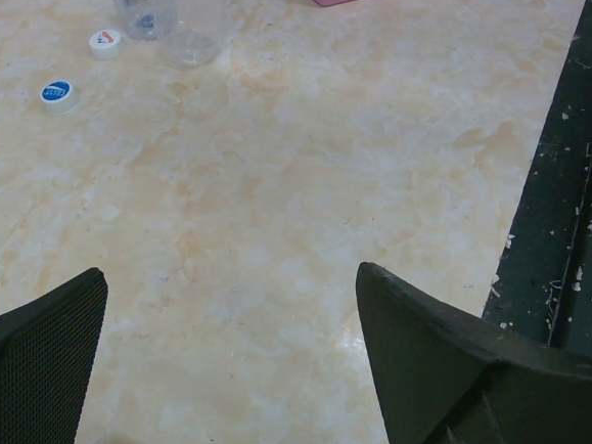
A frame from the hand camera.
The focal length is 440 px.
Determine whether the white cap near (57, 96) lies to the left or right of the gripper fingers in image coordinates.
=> Left.
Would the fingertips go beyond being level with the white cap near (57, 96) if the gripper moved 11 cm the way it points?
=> No.
